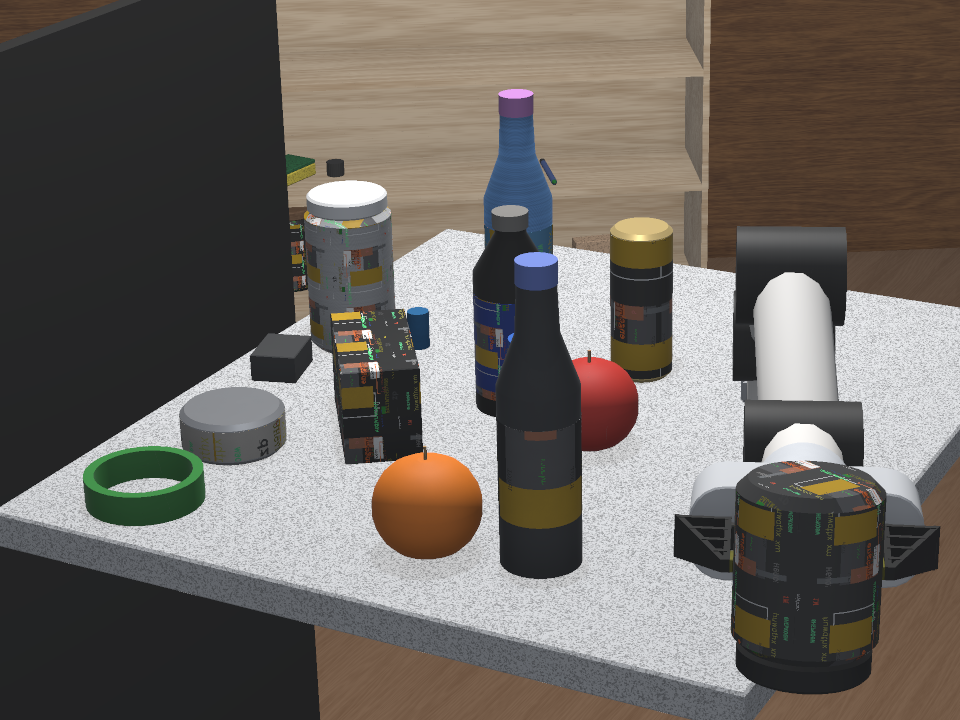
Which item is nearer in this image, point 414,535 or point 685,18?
point 414,535

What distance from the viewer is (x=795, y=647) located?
1.138 m

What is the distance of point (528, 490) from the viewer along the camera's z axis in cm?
157.5

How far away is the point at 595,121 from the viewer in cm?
364.6

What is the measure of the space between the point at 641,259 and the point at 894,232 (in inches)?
119.21

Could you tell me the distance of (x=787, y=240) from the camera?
4.797 ft

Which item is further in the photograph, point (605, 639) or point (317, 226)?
point (317, 226)

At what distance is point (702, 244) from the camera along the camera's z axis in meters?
3.523

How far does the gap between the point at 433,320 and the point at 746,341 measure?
54.4cm

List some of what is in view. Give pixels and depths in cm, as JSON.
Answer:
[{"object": "cylinder", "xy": [419, 327], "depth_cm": 199.6}, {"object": "block", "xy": [281, 358], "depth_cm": 193.4}]

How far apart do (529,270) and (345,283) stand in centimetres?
46.2

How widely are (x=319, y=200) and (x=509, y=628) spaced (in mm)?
551

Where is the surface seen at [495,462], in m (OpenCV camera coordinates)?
(0.012, 0.081, 1.783)

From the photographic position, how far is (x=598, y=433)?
176.2 cm

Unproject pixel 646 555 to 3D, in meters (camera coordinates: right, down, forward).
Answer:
(0.121, 0.142, 1.630)

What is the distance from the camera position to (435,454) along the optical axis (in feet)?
5.335

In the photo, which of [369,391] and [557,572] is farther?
[369,391]

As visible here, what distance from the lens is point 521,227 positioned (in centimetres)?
181.7
